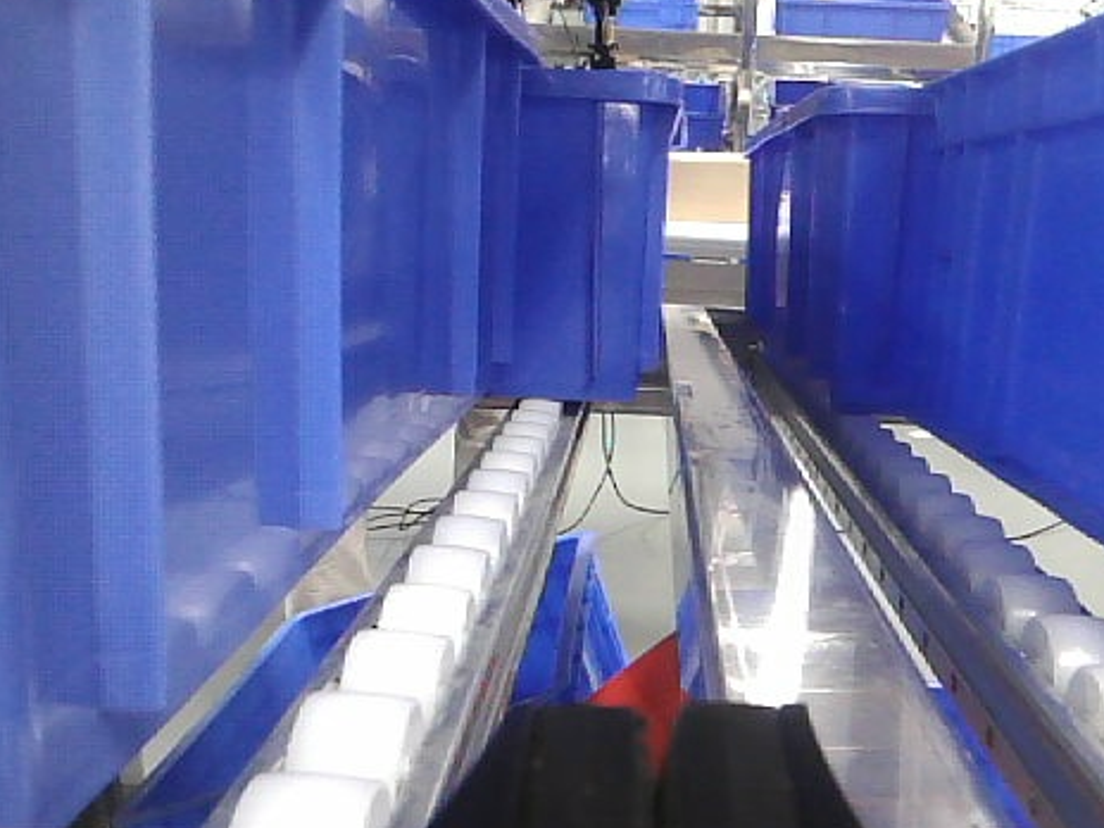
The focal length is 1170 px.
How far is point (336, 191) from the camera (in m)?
0.281
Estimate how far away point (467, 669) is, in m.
0.313
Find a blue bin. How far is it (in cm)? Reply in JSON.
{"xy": [579, 320], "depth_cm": 65.4}
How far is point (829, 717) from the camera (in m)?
0.273
